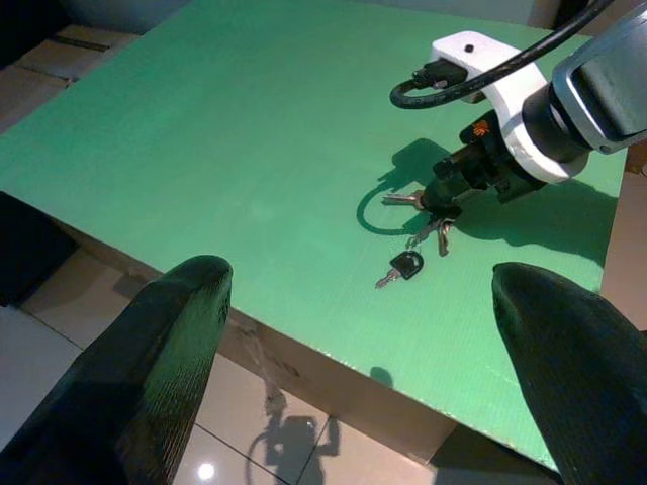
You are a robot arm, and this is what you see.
Looking through the camera, the point at (373,91) is about 43.8 cm away.
Looking through the camera, the point at (42,298) is about 94.0 cm away.
Looking through the camera, the point at (401,34) is about 49.9 cm away.
Looking through the camera, the point at (616,136) is about 19.9 cm away.
Looking through the camera, the point at (618,59) is about 18.2 cm away.
Looking through the camera, the point at (206,373) is about 9.1 cm away.
